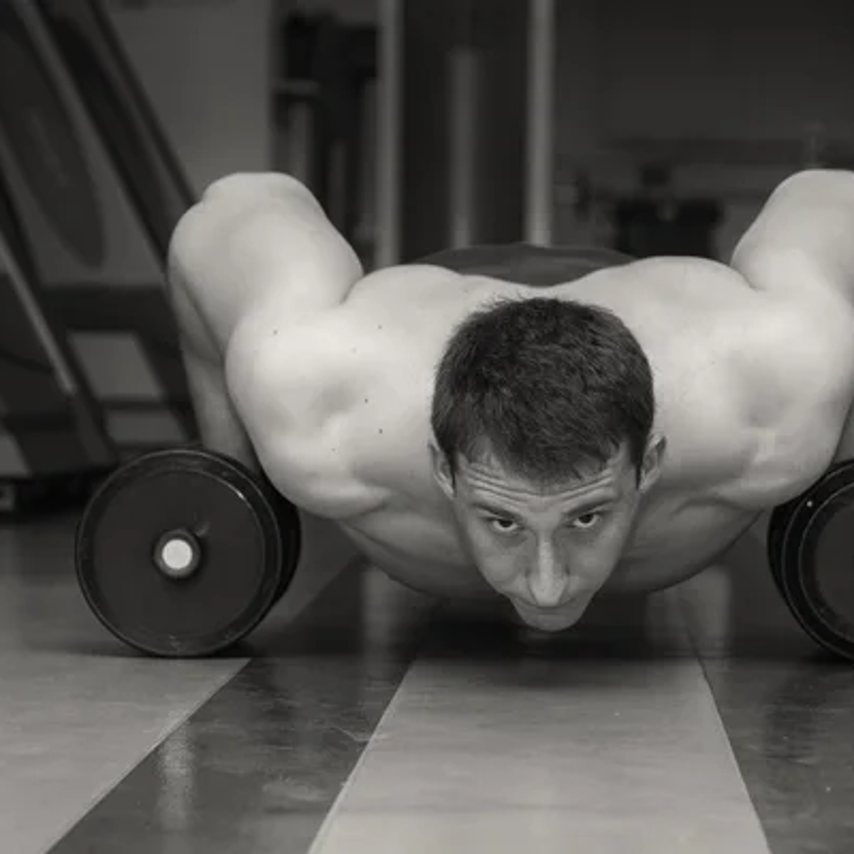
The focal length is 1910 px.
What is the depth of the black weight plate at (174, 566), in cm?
272.1
